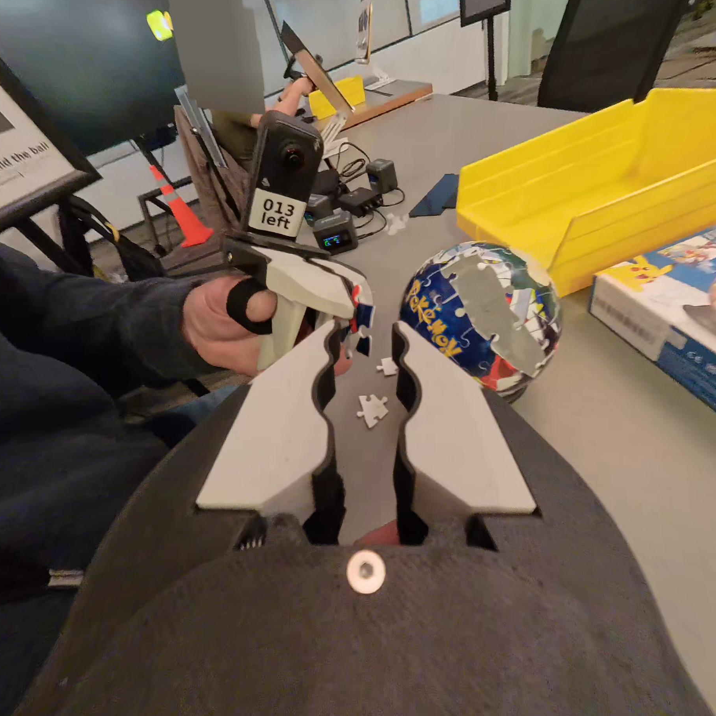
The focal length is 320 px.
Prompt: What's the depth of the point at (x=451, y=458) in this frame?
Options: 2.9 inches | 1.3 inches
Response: 2.9 inches

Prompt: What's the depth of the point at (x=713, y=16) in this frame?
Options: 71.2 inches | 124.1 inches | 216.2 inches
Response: 124.1 inches

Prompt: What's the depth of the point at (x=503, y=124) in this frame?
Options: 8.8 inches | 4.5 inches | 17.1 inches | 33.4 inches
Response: 33.4 inches

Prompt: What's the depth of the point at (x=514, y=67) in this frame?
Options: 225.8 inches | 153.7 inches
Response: 153.7 inches

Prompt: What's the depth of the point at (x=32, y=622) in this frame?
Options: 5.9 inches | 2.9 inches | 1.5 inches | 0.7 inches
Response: 5.9 inches

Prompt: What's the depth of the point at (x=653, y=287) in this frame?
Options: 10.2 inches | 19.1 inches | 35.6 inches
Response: 10.2 inches

